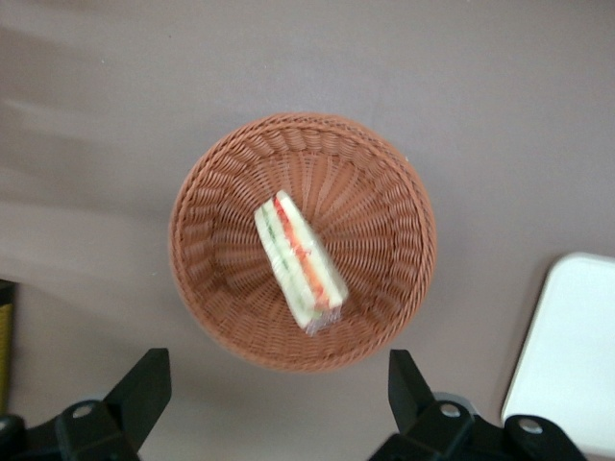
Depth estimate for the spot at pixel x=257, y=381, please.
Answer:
50.3 centimeters.
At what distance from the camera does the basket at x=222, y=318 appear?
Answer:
44.5 centimeters.
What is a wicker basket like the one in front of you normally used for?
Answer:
It is normally used for holding or serving things such as bread, fruit or snacks.
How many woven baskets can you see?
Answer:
There is one woven basket.
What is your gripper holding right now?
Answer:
Nothing, it's empty.
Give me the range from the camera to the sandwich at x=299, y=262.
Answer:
36.5 centimeters.
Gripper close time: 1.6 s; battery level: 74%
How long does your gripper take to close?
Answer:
My gripper takes 1.6 s to close.
